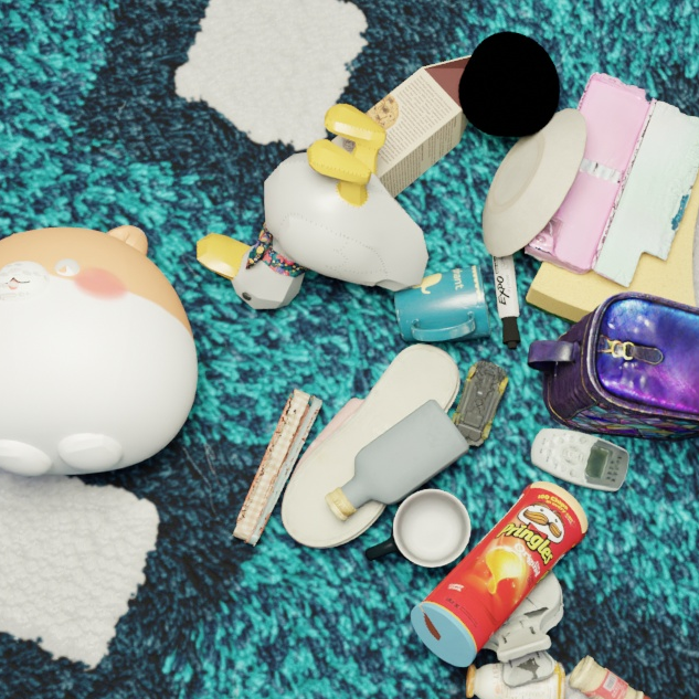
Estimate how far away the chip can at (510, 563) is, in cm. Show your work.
Opposite edges: (572, 496), (429, 649)
True size parallel to the image plane ~ 22.6 cm
Size in pixels = sqrt((572 - 429)**2 + (649 - 496)**2) = 209 px
Focal length ~ 1010 px
Depth = focal length * true size / size in pixels = 1010 * 22.6 / 209 = 109.2 cm
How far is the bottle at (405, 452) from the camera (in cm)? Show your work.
Opposite edges: (330, 510), (452, 421)
True size parallel to the image plane ~ 16.5 cm
Size in pixels = sqrt((452 - 330)**2 + (510 - 421)**2) = 151 px
Depth = focal length * true size / size in pixels = 1010 * 16.5 / 151 = 110.4 cm
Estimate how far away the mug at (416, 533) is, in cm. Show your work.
Opposite edges: (365, 551), (465, 550)
True size parallel to the image plane ~ 11.1 cm
Size in pixels = sqrt((465 - 365)**2 + (551 - 550)**2) = 100 px
Depth = focal length * true size / size in pixels = 1010 * 11.1 / 100 = 112.1 cm
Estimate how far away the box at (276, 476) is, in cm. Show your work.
Opposite edges: (308, 394), (241, 540)
True size parallel to the image plane ~ 18.4 cm
Size in pixels = sqrt((308 - 241)**2 + (540 - 394)**2) = 161 px
Depth = focal length * true size / size in pixels = 1010 * 18.4 / 161 = 115.4 cm
